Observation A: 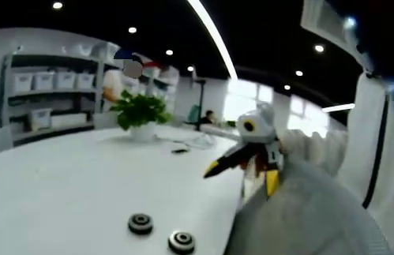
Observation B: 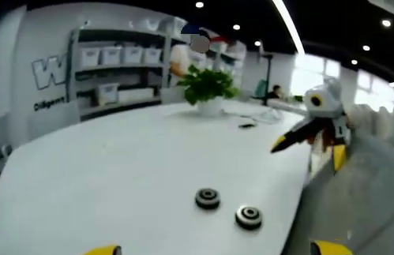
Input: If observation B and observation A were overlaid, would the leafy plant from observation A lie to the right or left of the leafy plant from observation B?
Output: left
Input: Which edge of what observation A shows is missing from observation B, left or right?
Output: right
